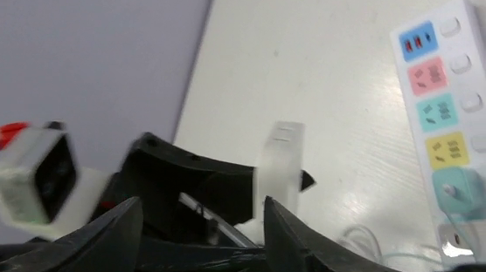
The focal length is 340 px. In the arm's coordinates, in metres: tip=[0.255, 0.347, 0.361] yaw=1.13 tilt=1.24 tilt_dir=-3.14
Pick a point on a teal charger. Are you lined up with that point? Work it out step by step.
Teal charger: pixel (457, 186)
Spot straight below the gripper: (440, 211)
Error right in the image ≈ 0.016 m
Error up in the image ≈ 0.023 m
Image right, in the arm's axes = (cos(yaw), sin(yaw)) = (cos(1.13), sin(1.13)) = (0.427, 0.904)
Image up, in the arm's axes = (-sin(yaw), cos(yaw)) = (-0.904, 0.427)
Move = error right × image right + error up × image up = 0.016 × (0.427, 0.904) + 0.023 × (-0.904, 0.427) = (-0.014, 0.024) m
New position = tip + move = (0.255, 0.347) + (-0.014, 0.024) = (0.241, 0.371) m
Length of the move = √((-0.014)² + 0.024²) = 0.028 m
Lined up (within 0.02 m)? 0.028 ≥ 0.02, so no
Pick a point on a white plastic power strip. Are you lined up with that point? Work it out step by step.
White plastic power strip: pixel (438, 48)
Spot straight below the gripper: (440, 211)
Error right in the image ≈ 0.002 m
Error up in the image ≈ 0.171 m
Image right, in the arm's axes = (cos(yaw), sin(yaw)) = (cos(1.13), sin(1.13)) = (0.427, 0.904)
Image up, in the arm's axes = (-sin(yaw), cos(yaw)) = (-0.904, 0.427)
Move = error right × image right + error up × image up = 0.002 × (0.427, 0.904) + 0.171 × (-0.904, 0.427) = (-0.154, 0.075) m
New position = tip + move = (0.255, 0.347) + (-0.154, 0.075) = (0.101, 0.422) m
Length of the move = √((-0.154)² + 0.075²) = 0.171 m
Lined up (within 0.02 m)? 0.171 ≥ 0.02, so no
